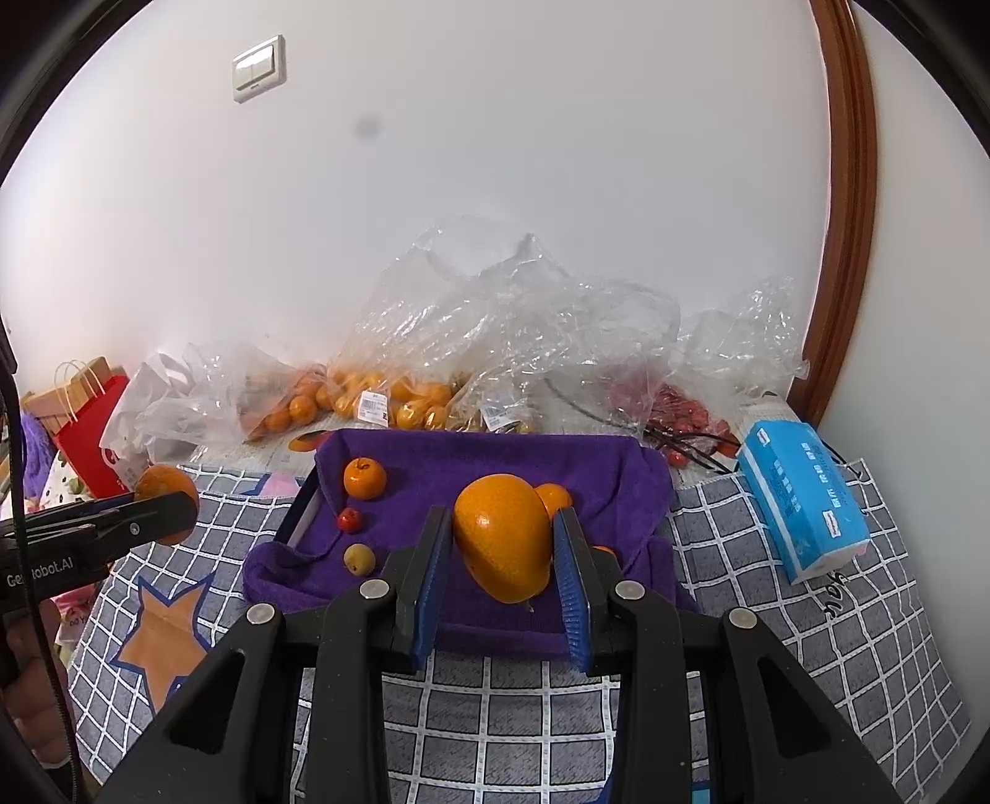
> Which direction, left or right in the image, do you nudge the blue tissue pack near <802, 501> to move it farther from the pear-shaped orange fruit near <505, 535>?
Right
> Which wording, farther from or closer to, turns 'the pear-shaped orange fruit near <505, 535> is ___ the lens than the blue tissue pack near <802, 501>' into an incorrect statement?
Farther from
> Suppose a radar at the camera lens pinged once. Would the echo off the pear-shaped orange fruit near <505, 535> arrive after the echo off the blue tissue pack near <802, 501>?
No
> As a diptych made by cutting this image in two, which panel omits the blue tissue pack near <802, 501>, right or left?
Left
